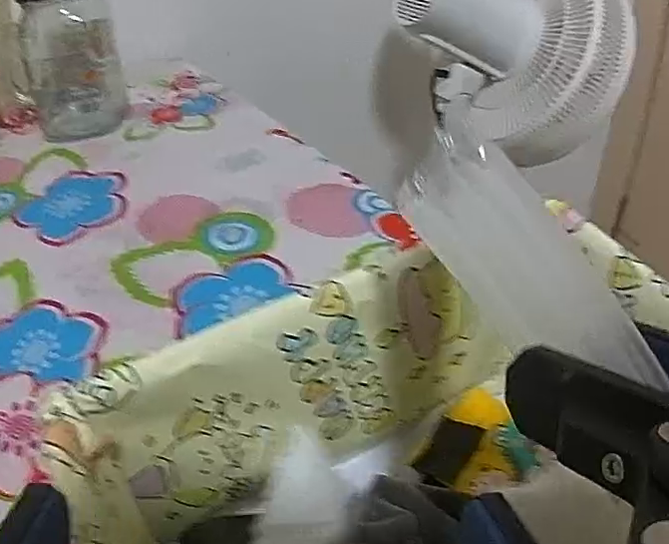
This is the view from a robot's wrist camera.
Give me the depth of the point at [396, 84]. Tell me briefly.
The range from the camera to the point at [396, 84] is 83.8 cm.
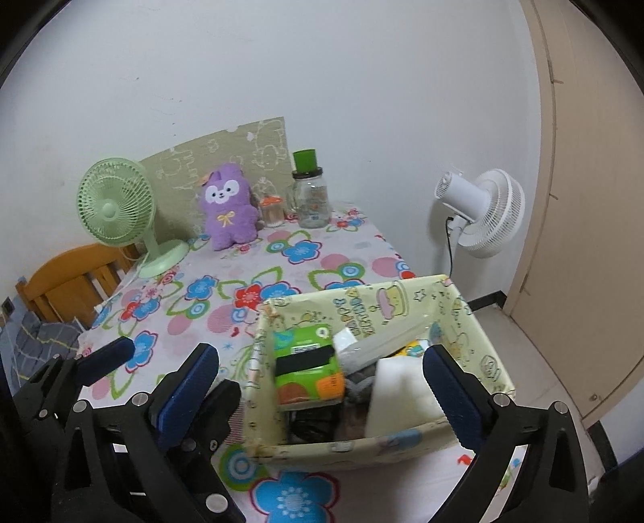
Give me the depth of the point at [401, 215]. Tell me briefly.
The range from the camera to the point at [401, 215] is 76.8 cm.
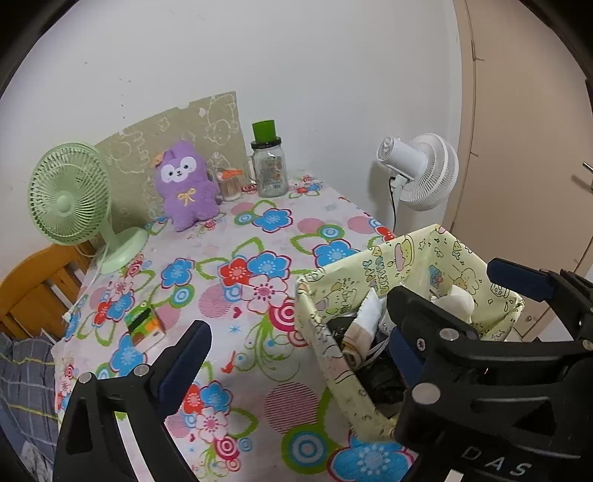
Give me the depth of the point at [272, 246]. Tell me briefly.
The range from the camera to the point at [272, 246] is 39.9 cm.
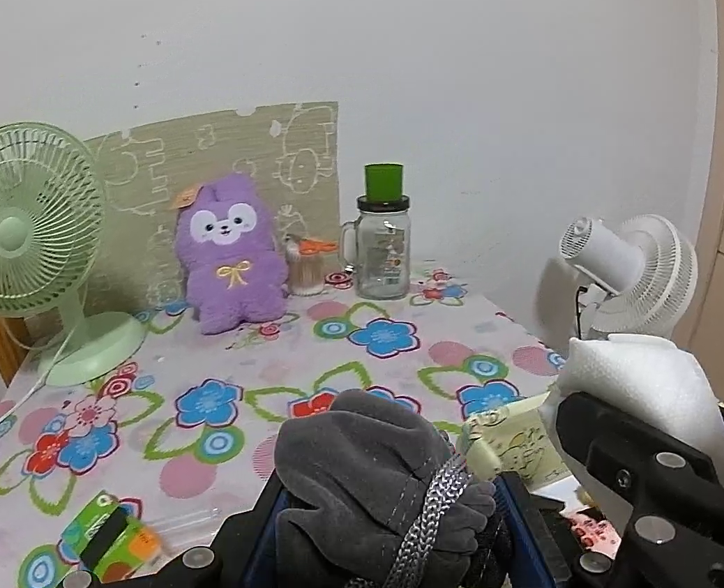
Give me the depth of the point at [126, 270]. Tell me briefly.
The range from the camera to the point at [126, 270] is 59.9 cm.
